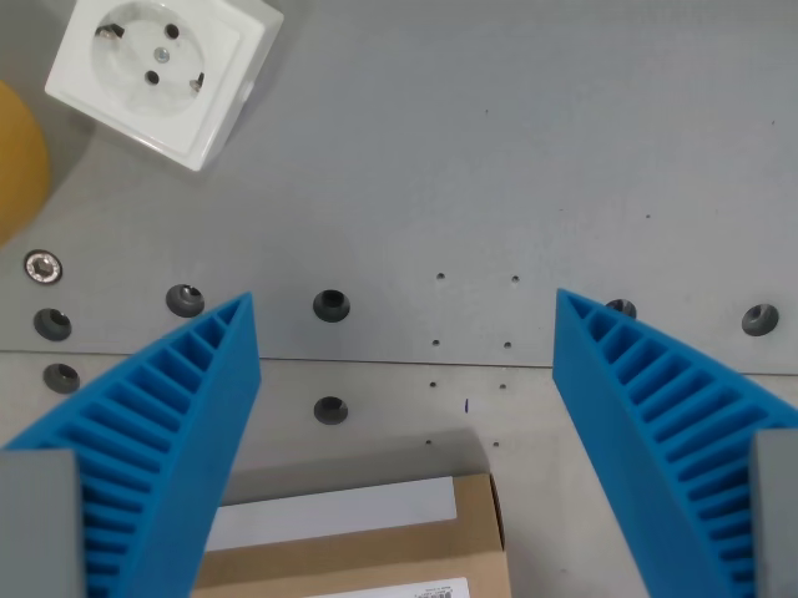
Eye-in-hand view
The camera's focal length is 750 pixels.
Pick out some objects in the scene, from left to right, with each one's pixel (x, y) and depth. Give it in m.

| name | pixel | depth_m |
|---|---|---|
| yellow round object | [24, 157] | 0.311 |
| white power socket | [176, 77] | 0.288 |
| cardboard box | [444, 536] | 0.370 |

